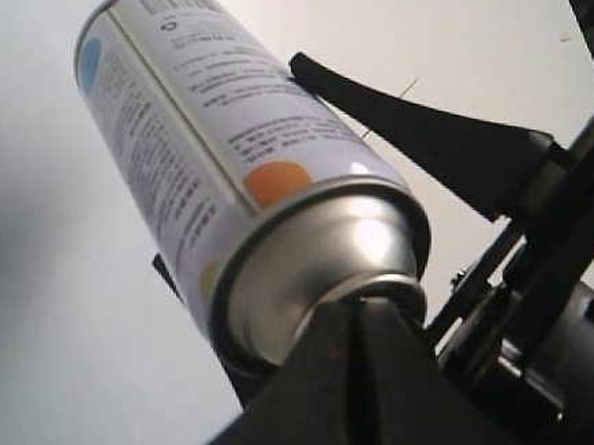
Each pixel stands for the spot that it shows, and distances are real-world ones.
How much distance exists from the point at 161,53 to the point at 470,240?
0.34 meters

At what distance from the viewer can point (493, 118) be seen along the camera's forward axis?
0.51 metres

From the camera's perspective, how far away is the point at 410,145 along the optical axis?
5.90 inches

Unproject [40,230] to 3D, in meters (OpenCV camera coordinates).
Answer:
(-0.099, 0.003, 0.270)

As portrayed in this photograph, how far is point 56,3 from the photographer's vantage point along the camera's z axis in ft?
0.94

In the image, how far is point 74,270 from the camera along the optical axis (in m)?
0.28

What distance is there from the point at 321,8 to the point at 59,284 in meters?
0.22

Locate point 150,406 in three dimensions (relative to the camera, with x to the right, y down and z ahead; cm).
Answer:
(-6.0, 7.6, 29.1)

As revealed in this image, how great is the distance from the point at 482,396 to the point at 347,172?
49 mm

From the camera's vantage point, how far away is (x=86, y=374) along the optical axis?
10.83 inches

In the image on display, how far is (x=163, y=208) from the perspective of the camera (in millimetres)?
147

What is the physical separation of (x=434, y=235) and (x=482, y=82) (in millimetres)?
147

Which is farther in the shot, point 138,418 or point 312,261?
point 138,418

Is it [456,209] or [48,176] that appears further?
[456,209]

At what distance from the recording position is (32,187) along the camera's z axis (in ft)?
0.89

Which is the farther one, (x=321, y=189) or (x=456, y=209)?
(x=456, y=209)

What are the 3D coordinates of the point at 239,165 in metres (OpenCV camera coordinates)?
(-0.011, -0.011, 0.135)

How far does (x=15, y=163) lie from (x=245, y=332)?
6.71 inches

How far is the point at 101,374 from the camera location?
0.28 meters

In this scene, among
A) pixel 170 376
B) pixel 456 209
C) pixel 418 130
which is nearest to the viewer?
pixel 418 130

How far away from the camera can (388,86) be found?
0.43 meters

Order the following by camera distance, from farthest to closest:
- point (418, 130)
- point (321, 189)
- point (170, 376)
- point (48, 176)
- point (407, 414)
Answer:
point (170, 376), point (48, 176), point (418, 130), point (321, 189), point (407, 414)

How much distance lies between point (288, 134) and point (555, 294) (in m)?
0.06
